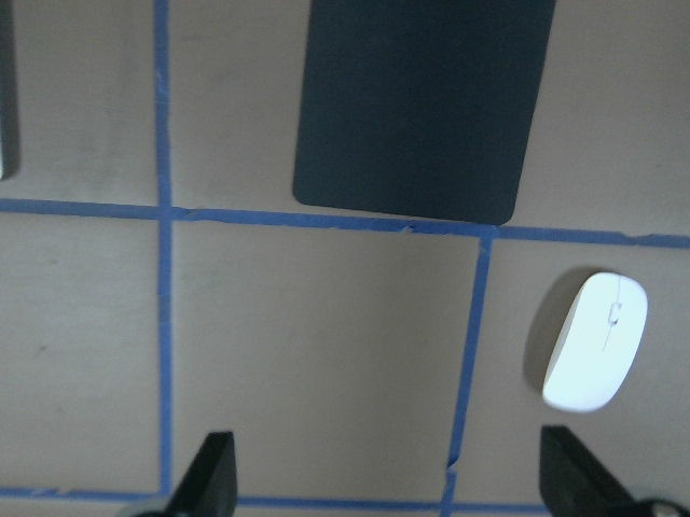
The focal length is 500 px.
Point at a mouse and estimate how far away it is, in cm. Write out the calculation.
Pixel: (595, 343)
Endpoints: (571, 411), (625, 276)
Size in the image = √((625 − 571)² + (411 − 276)²) = 145 px
Real size ≈ 11.6 cm
Depth = focal length × real size ÷ size in the image = 500 × 11.6 ÷ 145 = 40.0 cm
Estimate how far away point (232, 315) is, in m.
0.38
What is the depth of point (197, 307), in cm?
38.0
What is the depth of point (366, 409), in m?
0.41
